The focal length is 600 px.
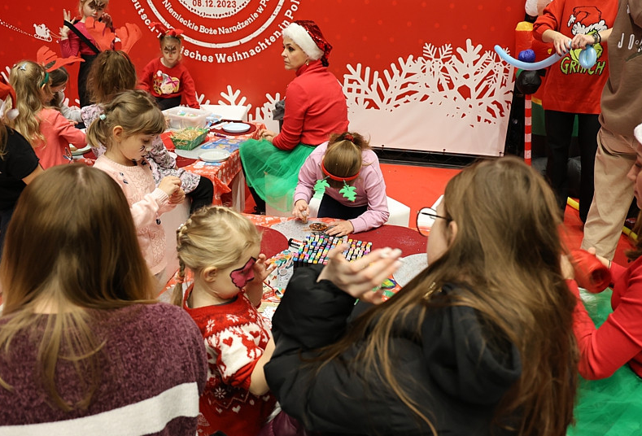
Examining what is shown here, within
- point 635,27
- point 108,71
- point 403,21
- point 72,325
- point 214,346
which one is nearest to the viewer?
point 72,325

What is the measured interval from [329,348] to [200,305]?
54 cm

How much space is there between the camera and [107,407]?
1.07 meters

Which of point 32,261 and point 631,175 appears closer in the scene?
point 32,261

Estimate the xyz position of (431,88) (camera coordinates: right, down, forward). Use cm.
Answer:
(96, -112, 519)

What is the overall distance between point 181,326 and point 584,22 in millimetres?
3552

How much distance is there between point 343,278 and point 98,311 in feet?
1.53

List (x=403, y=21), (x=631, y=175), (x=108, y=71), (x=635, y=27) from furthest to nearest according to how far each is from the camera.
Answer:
(x=403, y=21), (x=108, y=71), (x=635, y=27), (x=631, y=175)

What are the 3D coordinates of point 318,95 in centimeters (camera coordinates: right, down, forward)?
(-2, -78, 386)

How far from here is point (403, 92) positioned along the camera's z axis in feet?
17.2

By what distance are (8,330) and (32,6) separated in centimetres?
543

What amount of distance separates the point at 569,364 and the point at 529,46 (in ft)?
13.4

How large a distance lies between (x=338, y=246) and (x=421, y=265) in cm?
38

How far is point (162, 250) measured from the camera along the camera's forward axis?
2.83m

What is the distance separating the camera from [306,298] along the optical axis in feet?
4.04

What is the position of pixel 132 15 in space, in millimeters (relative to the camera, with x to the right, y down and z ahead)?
(-1679, -1806, 5399)

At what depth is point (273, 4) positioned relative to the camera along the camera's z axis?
5164 millimetres

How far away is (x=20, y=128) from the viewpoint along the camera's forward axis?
3.33 m

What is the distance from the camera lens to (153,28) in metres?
5.38

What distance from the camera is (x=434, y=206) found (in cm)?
140

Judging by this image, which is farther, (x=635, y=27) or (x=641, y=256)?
(x=635, y=27)

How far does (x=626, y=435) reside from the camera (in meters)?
1.78

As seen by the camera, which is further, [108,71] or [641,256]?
[108,71]
